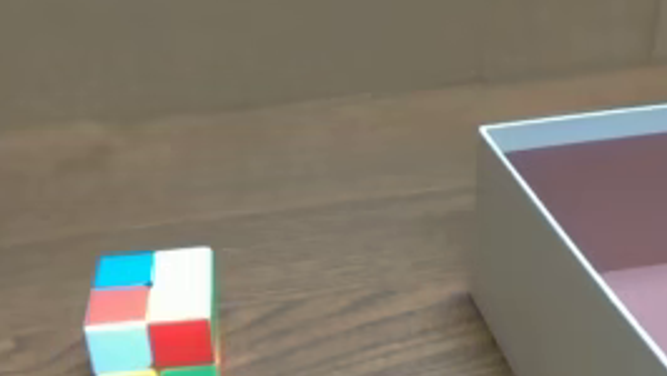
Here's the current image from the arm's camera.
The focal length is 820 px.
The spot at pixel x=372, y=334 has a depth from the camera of 15.1 in.
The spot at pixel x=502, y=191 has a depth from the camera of 13.4 in.
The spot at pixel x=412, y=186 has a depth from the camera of 19.7 in.
